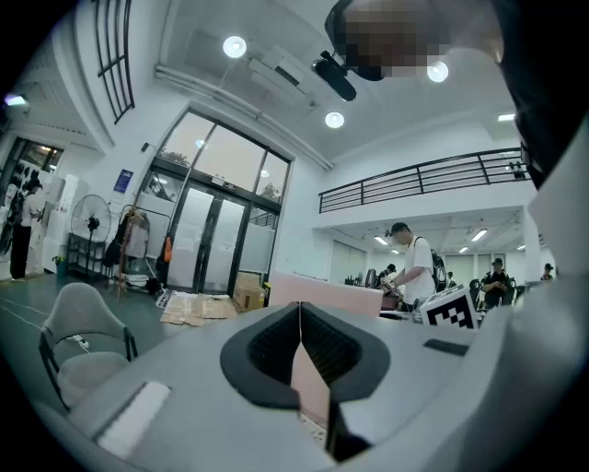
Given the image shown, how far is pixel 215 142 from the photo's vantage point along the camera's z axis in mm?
2860

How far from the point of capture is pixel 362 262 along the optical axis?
6.376 metres

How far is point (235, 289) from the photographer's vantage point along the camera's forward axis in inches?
110.48

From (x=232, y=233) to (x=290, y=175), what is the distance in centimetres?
240.9

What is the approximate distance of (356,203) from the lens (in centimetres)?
347.7

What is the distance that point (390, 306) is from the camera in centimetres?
115.8

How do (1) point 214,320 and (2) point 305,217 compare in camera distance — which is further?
(2) point 305,217

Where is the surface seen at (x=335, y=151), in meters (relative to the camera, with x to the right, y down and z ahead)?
(1.377, -2.866, 4.284)

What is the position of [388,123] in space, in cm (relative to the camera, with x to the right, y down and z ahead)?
(260.1, -308.9, 282.4)

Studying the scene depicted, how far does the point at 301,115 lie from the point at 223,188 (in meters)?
3.272

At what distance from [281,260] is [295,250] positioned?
55.0 cm

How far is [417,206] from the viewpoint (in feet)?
7.247

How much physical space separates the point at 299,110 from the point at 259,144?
1.632 meters

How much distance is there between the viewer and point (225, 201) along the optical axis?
2.979m

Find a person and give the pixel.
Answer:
[419,273]

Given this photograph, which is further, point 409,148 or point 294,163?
point 294,163

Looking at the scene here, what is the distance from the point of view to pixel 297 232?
12.999ft

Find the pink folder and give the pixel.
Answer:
[322,287]

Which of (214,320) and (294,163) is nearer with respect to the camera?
(214,320)
